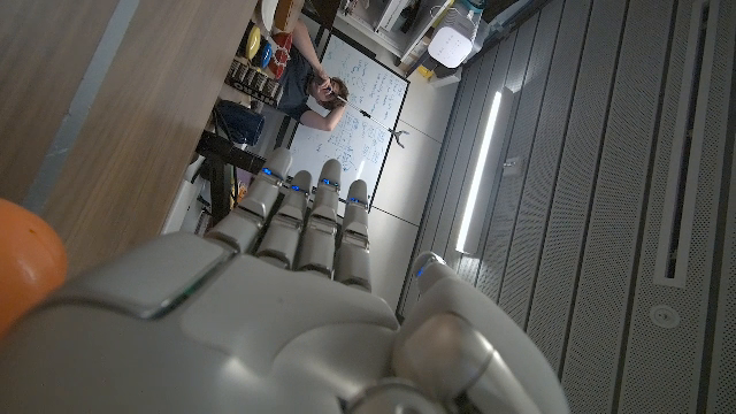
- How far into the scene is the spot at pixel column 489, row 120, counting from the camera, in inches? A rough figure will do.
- 78in
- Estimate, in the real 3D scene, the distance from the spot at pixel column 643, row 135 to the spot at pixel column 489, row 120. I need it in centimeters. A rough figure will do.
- 92cm
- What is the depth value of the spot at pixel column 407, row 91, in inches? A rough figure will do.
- 102in
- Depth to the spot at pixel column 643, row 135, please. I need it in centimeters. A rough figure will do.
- 119cm
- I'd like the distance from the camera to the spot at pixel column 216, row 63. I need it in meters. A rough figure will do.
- 0.40m
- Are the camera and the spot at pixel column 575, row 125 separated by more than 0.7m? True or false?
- true
